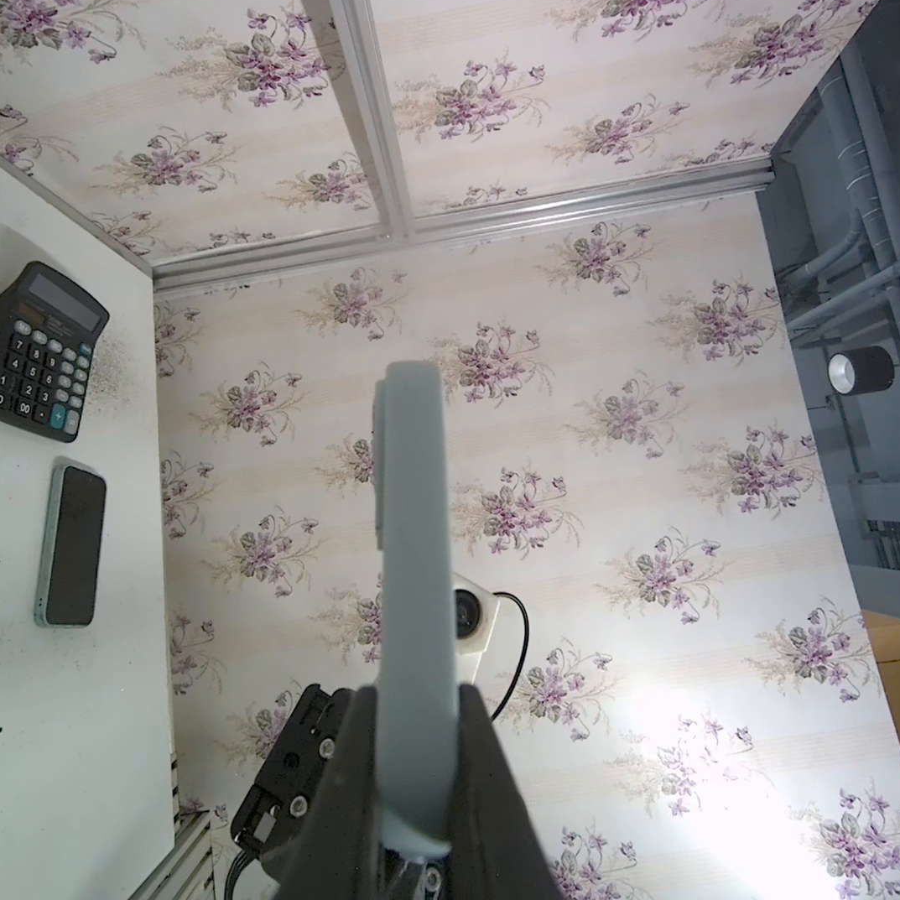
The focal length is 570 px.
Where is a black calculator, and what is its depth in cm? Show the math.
Location: (51, 321)
Endpoints: (21, 427), (60, 273)
Span in the image = sqrt((60 - 21)^2 + (427 - 273)^2) = 159 px
True span ≈ 14.9 cm
Distance from the camera = focal length * true span / span in the image = 570 * 14.9 / 159 = 53.4 cm
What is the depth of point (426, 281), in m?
0.90
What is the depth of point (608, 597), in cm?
80.5
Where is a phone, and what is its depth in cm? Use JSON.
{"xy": [68, 580], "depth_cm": 56.8}
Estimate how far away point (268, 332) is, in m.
0.90
